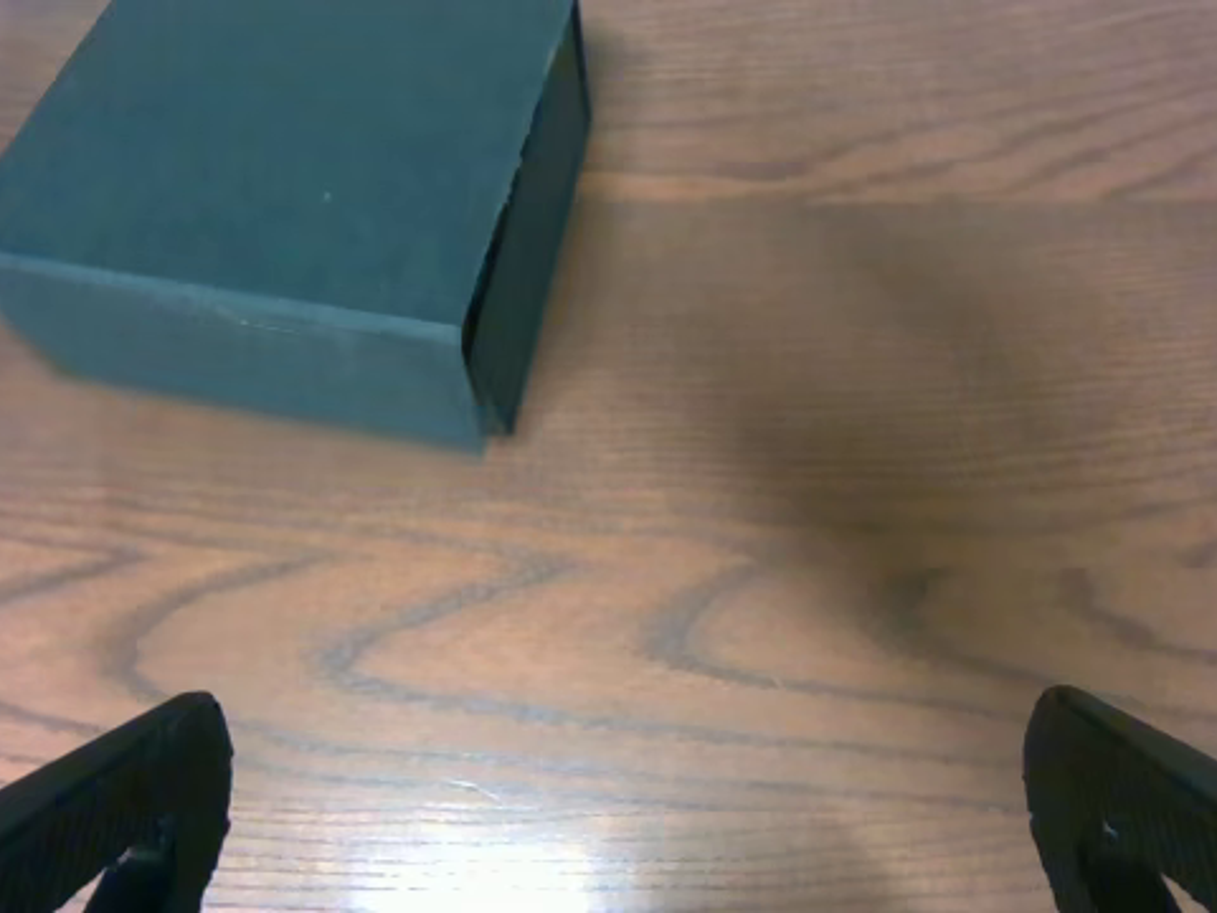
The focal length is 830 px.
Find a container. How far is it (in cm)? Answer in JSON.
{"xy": [270, 204], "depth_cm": 30.6}
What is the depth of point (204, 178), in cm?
31.4
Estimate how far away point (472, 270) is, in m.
0.286
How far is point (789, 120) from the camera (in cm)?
41.7
